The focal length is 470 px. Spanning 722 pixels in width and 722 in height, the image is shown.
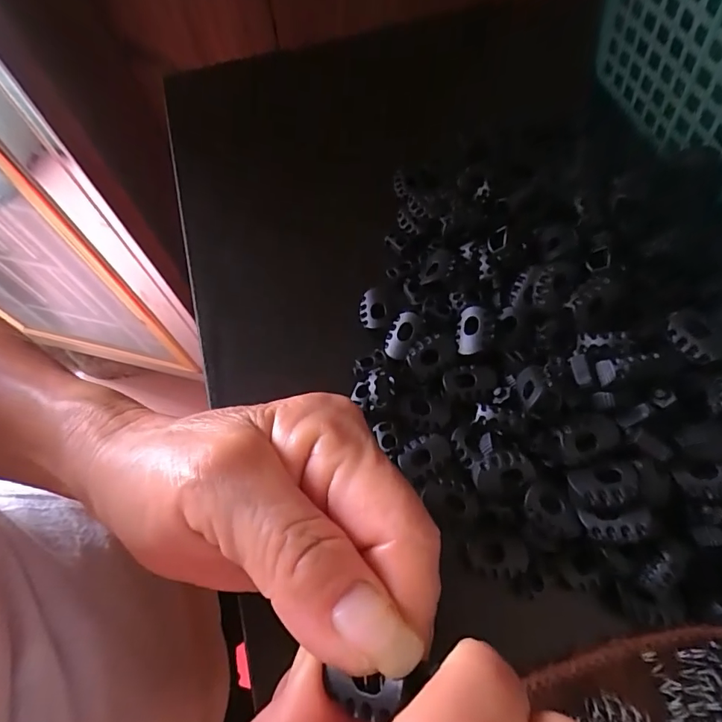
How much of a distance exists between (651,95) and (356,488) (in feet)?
0.80

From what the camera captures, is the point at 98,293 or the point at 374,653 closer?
the point at 374,653

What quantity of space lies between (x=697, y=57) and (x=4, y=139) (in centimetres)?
50.4

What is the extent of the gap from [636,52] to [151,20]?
43.2 cm

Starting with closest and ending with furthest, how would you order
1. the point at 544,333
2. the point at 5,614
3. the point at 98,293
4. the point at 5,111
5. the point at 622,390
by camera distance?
1. the point at 622,390
2. the point at 544,333
3. the point at 5,614
4. the point at 5,111
5. the point at 98,293

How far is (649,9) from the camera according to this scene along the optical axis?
209mm

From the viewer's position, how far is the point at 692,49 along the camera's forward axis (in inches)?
7.72

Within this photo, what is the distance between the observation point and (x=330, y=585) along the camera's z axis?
0.11m

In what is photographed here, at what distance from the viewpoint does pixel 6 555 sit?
9.04 inches

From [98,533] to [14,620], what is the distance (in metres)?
0.07

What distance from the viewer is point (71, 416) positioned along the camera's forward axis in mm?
163

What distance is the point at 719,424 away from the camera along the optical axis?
0.15 m

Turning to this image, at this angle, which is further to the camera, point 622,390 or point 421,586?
point 622,390

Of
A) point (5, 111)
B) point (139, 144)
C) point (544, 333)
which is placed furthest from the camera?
point (139, 144)

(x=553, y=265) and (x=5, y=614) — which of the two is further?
(x=5, y=614)

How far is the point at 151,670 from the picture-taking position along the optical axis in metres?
0.25

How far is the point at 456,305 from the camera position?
20.3 centimetres

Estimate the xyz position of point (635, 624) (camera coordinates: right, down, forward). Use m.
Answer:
(0.094, 0.090, 0.160)

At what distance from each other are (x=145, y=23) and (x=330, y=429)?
50.3cm

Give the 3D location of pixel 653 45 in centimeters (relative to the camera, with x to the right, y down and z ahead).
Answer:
(13.4, -14.5, 21.6)

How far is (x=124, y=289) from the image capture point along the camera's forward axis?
0.62 meters

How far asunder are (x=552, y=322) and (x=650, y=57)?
0.15 meters

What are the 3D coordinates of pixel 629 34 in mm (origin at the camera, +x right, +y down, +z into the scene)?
(131, -159, 229)
